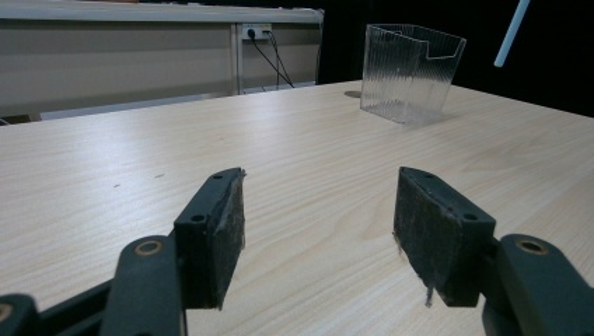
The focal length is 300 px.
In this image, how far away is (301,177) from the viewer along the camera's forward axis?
0.270 meters

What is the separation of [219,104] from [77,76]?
1176 millimetres

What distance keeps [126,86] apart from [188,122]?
1221 mm

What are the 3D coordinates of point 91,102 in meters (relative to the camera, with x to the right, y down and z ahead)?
(-0.898, -0.284, 1.328)

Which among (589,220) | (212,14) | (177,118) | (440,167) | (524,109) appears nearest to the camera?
(589,220)

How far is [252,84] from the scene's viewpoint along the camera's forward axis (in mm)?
1664

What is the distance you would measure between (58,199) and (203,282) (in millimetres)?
213

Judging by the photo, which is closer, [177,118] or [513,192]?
[513,192]

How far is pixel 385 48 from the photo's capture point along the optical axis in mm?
384

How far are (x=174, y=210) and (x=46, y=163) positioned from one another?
14.4 centimetres

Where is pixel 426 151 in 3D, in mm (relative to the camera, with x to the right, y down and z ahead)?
(145, -17, 334)

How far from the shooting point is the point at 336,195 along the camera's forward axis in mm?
247

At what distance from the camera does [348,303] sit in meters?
0.158

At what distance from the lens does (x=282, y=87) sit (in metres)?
1.763

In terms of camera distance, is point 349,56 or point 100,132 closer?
point 100,132

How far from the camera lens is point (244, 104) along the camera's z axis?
449mm

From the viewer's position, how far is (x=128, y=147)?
302 millimetres

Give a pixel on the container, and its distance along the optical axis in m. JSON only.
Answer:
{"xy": [411, 74], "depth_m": 0.369}
